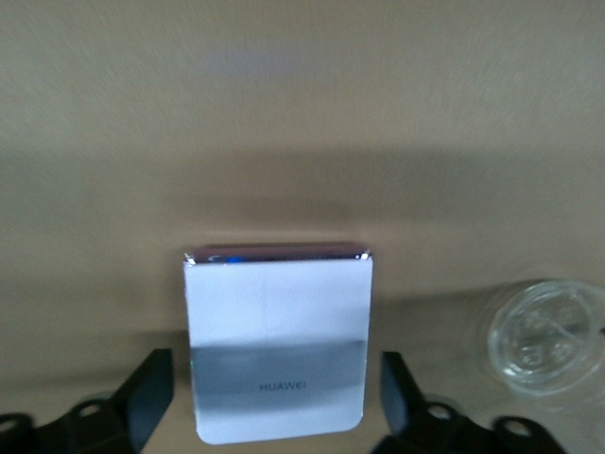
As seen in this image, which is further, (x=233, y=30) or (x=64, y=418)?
(x=233, y=30)

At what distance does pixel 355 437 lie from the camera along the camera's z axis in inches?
7.29

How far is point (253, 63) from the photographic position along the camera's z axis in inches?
5.39

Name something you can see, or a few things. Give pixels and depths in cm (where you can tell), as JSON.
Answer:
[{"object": "clear round lid", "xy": [547, 346]}, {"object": "phone", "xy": [278, 340], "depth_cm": 14.9}]

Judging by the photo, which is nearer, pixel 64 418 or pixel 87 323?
pixel 64 418

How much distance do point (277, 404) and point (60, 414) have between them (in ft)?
0.325

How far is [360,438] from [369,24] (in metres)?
0.191

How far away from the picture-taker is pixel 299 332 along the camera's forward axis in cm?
14.9

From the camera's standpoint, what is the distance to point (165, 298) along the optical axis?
15.5 cm

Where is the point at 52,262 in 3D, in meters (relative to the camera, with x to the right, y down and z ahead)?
(-0.102, 0.014, 0.146)

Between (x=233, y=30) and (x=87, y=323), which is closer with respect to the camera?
(x=233, y=30)

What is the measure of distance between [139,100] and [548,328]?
0.700 feet

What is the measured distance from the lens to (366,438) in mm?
186

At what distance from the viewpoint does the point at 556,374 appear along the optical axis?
189 millimetres

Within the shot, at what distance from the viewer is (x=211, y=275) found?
0.139 meters

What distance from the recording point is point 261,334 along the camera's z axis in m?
0.147

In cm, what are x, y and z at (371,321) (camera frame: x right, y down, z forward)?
(3.1, 4.3, 16.9)

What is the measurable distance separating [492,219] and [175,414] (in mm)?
172
